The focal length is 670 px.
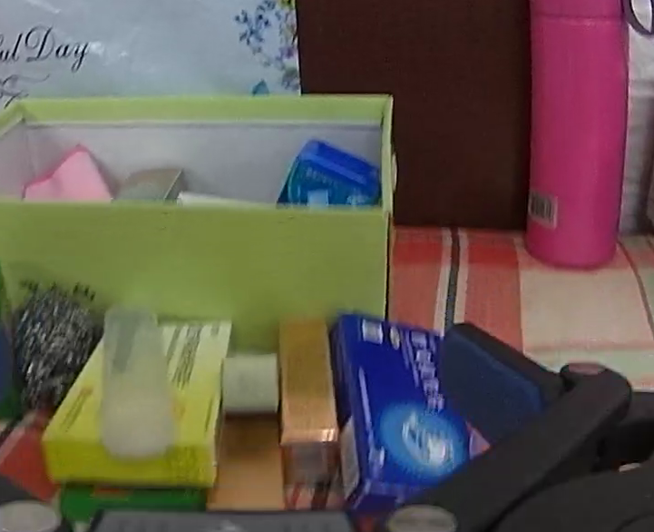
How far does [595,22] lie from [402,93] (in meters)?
0.14

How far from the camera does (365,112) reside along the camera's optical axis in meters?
0.44

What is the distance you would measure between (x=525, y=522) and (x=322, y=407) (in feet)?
0.77

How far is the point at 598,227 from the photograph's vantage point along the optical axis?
16.10 inches

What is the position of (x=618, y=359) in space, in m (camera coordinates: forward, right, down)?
(0.341, 0.158, 0.054)

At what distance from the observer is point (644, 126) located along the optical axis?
45.6 centimetres

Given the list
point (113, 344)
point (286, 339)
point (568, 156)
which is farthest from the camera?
point (568, 156)

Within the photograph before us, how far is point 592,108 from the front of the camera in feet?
1.24

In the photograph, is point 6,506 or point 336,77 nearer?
point 6,506

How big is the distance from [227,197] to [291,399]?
0.23 m

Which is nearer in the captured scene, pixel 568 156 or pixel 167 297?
pixel 167 297

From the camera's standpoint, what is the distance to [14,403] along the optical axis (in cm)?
30.9

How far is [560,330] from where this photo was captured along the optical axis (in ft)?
1.20

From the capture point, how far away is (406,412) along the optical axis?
0.29m

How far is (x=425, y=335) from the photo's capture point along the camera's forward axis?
0.34 meters

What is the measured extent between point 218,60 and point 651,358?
340 millimetres

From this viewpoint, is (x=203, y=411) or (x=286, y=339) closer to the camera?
(x=203, y=411)

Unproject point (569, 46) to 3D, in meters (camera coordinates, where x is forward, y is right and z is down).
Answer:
(0.366, 0.147, -0.123)

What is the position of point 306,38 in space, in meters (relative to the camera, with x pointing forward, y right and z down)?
(0.438, -0.012, -0.152)

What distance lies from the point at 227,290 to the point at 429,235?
0.18 metres

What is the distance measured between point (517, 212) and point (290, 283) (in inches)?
8.57

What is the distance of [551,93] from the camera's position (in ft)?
1.27

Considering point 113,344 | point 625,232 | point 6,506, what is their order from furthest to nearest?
point 625,232 > point 113,344 > point 6,506
